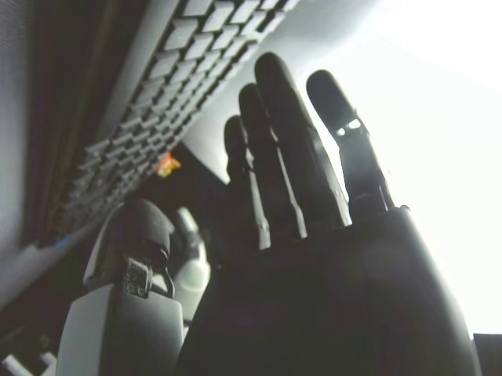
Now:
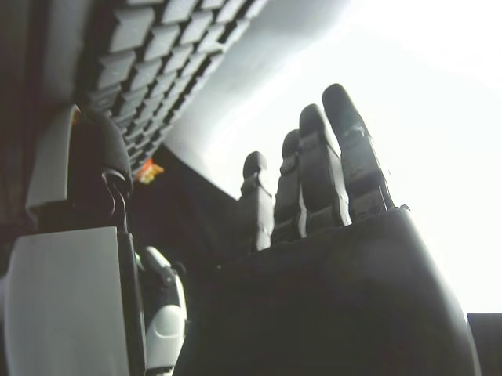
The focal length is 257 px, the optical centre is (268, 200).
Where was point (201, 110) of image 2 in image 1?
[222, 109]
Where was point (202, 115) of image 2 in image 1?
[222, 114]
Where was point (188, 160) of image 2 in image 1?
[204, 158]
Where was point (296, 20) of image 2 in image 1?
[317, 27]
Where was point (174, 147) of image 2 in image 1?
[192, 146]
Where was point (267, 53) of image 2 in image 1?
[289, 57]
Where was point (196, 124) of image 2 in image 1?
[215, 123]
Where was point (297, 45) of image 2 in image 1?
[317, 50]
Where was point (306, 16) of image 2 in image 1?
[327, 24]
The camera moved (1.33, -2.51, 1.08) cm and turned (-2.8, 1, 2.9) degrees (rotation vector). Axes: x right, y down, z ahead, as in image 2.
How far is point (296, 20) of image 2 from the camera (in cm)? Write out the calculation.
Same point in image 1: (317, 27)
Lens distortion: small
With the camera's turn undone = (317, 27) rotated by (2.8, -1, -2.9) degrees = (305, 6)
Parallax in y = 6 - 20 = -14 px
Pixels from centre = 6 - 200 = -194 px
Depth = (focal length * move down - pixels from centre * move ahead) / parallax = (257 * (-2.51) - (-194) * 1.08) / (-14) = (-645.07 - (-209.52)) / (-14) = -435.55 / (-14) = 31.1 cm
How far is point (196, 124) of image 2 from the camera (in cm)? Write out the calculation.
Same point in image 1: (215, 123)
Lens distortion: small
With the camera's turn undone = (215, 123) rotated by (2.8, -1, -2.9) degrees = (205, 112)
Parallax in y = 112 - 124 = -12 px
Pixels from centre = 112 - 200 = -88 px
Depth = (focal length * move down - pixels from centre * move ahead) / parallax = (257 * (-2.51) - (-88) * 1.08) / (-12) = (-645.07 - (-95.04)) / (-12) = -550.03 / (-12) = 45.8 cm
